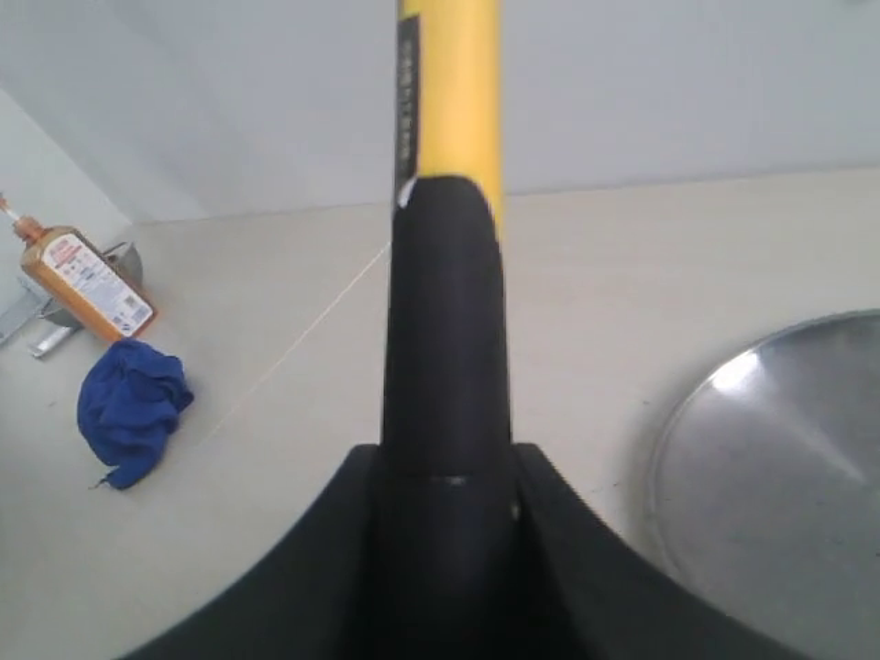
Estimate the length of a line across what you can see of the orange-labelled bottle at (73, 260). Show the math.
Real span ≈ 9.7 cm
Endpoints: (47, 289), (91, 242)
Span in pixels = √((91 - 47)² + (289 - 242)²) = 64 px
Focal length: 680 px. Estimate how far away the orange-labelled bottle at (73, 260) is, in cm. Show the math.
Distance from the camera = focal length × real span / span in pixels = 680 × 9.7 / 64 = 103.1 cm
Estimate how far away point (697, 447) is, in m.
0.381
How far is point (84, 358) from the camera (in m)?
1.175
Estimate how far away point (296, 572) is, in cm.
7.2
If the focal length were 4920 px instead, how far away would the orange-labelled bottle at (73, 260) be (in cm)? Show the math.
Distance from the camera = focal length × real span / span in pixels = 4920 × 9.7 / 64 = 745.7 cm
